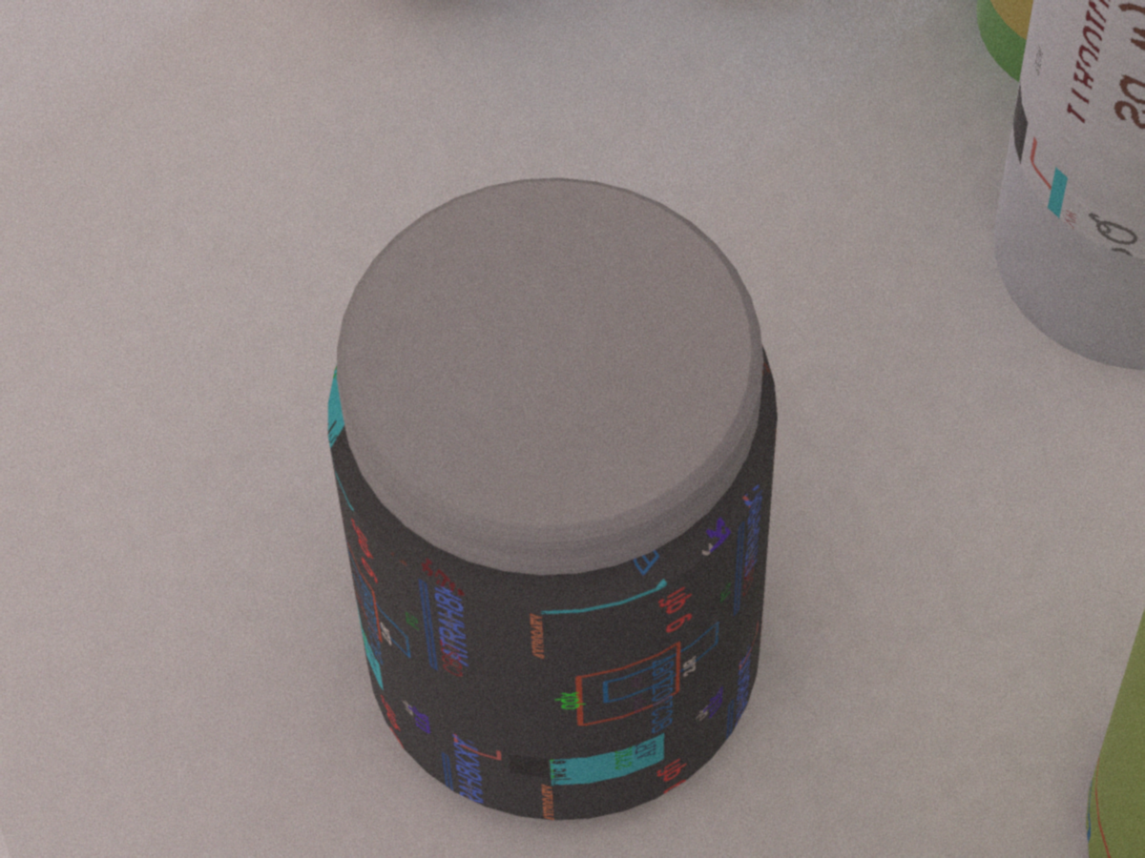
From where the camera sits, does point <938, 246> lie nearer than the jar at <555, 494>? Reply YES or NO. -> NO
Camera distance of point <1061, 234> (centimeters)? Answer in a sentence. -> The camera is 61.0 cm from point <1061, 234>.
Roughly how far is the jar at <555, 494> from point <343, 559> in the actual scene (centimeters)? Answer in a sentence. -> That's roughly 13.0 cm.
